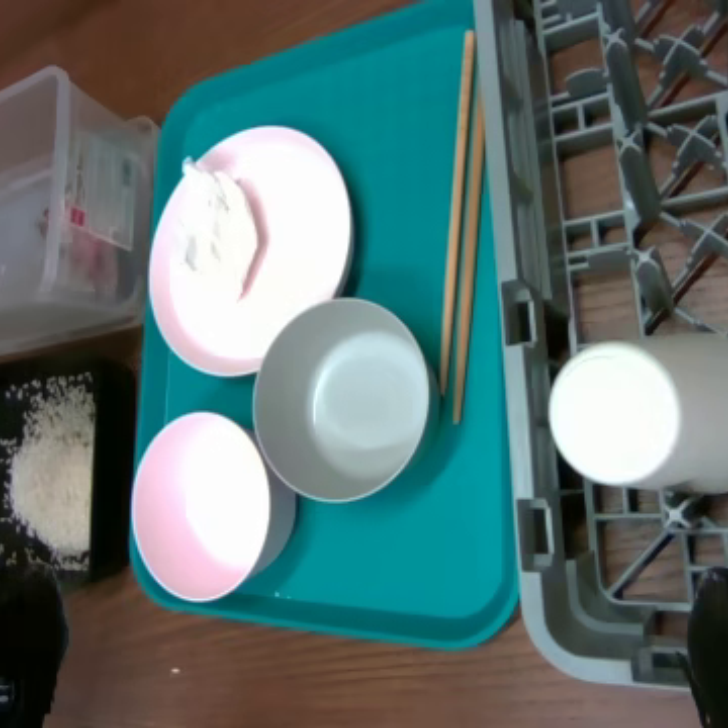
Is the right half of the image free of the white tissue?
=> Yes
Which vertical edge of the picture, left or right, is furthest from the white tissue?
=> Right
